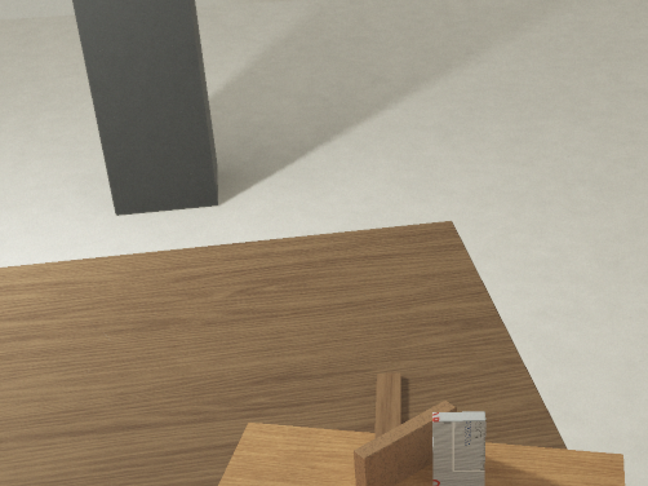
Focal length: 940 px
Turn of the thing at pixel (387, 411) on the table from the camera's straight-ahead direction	6°
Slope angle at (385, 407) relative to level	0°
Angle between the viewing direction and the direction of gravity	62°
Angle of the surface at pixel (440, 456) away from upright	0°
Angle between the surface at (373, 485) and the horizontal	90°
